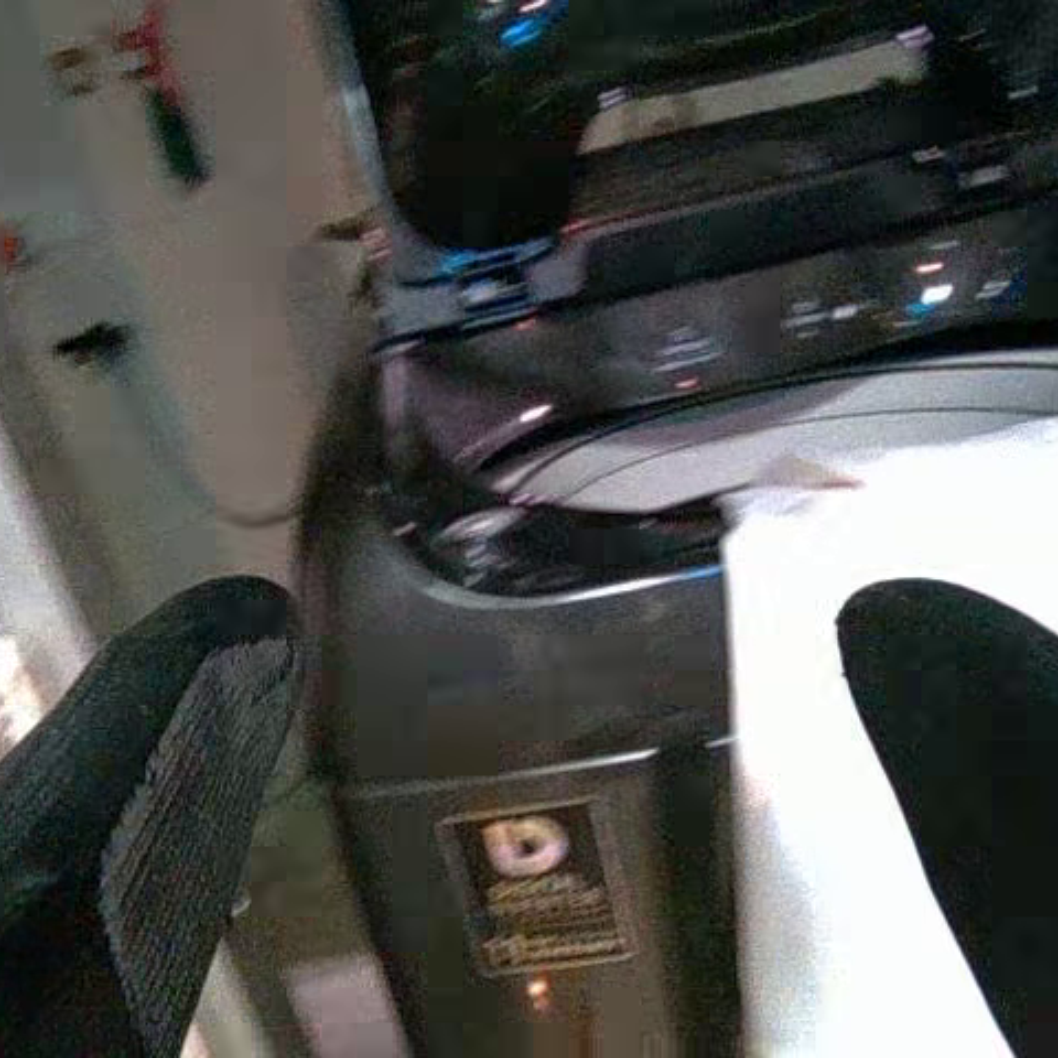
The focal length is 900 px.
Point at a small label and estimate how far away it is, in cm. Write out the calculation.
Position in the image: (534, 871)
Opposite edges: (463, 902), (619, 873)
Apparent size = sqrt((619 - 463)**2 + (902 - 873)**2) = 159 px
True size ~ 4.9 cm
Depth = focal length * true size / apparent size = 900 * 4.9 / 159 = 27.7 cm
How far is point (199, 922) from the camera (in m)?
0.072
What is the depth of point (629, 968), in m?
0.279
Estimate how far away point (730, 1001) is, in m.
0.284
